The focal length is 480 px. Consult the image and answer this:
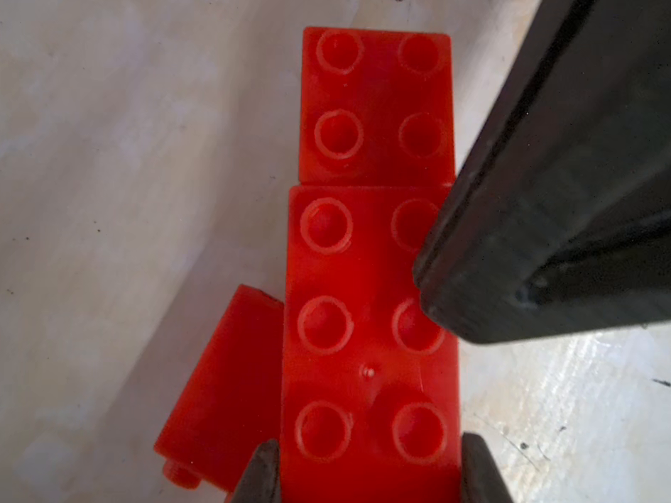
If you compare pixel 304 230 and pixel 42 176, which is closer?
pixel 304 230

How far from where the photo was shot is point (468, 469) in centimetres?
8.8

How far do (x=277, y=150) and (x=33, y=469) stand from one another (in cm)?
10.7

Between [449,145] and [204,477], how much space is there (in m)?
0.086

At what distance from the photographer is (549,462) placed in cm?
14.6

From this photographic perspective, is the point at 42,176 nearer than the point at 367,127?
No

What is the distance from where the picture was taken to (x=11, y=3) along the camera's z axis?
154mm

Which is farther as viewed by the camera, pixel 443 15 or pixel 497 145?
pixel 443 15

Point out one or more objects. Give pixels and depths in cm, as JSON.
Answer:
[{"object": "square red brick", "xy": [376, 103], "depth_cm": 9.5}, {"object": "long red brick", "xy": [364, 355], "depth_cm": 8.6}]

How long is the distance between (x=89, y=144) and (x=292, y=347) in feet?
0.345

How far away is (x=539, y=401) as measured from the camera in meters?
0.148

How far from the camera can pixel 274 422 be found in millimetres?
113

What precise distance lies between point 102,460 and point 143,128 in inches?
3.59

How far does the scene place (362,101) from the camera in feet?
0.312

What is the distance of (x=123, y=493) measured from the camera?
14.0 centimetres

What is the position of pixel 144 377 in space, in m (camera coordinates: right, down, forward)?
(-0.054, 0.033, 0.144)

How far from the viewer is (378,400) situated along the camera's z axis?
85 millimetres

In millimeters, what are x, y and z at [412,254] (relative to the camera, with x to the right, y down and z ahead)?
(14, 0, 87)
